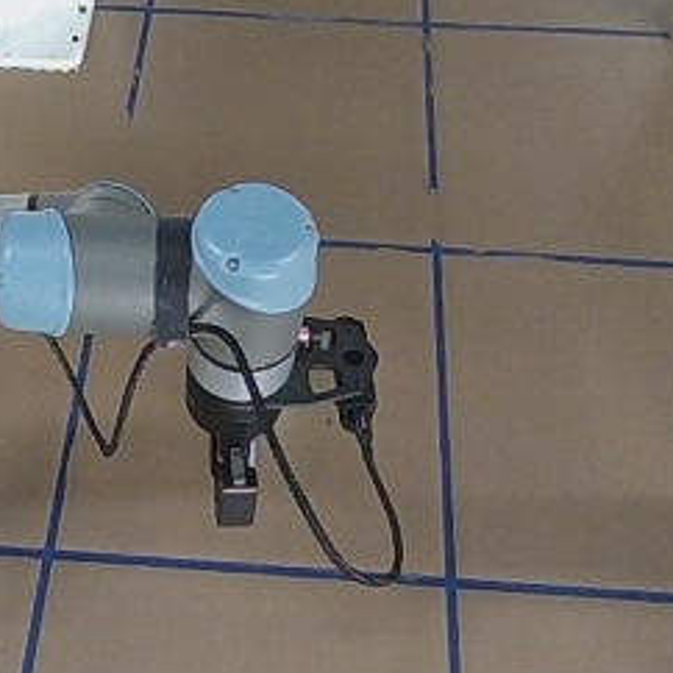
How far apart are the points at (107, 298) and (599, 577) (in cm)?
65.4
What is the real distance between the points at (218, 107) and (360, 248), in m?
0.291
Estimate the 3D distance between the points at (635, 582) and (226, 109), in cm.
75.3
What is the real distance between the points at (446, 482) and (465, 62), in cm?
63.0
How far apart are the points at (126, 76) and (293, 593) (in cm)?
73.6
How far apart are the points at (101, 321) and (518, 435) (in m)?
0.630
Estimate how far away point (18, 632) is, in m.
0.979
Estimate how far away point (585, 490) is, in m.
1.062
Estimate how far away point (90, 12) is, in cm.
146.5
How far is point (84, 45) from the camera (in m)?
1.429
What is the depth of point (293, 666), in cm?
96.1
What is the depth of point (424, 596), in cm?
100.0
